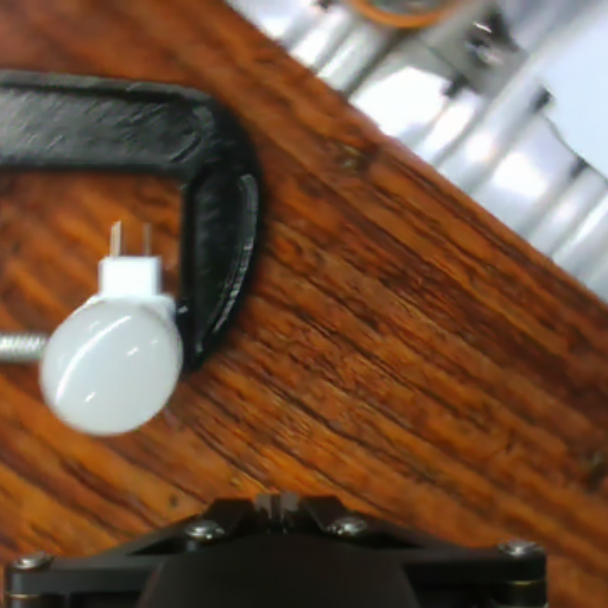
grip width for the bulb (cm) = 5.1
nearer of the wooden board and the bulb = bulb
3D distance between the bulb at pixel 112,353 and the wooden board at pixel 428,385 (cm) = 18.8
